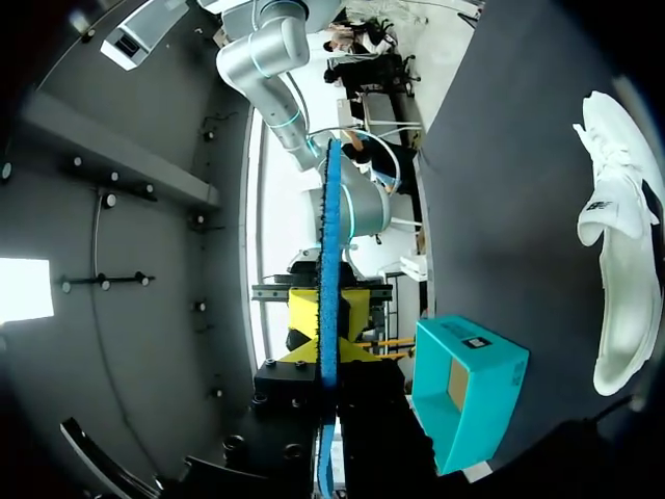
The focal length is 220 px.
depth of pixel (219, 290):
295 cm
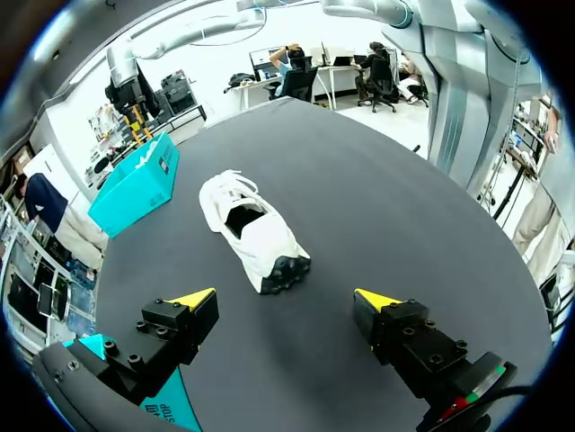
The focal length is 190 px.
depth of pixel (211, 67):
206 cm
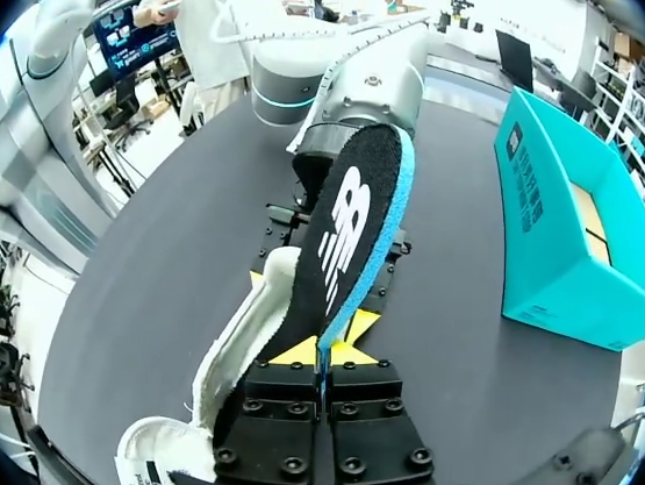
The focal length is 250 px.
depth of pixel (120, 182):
102 cm
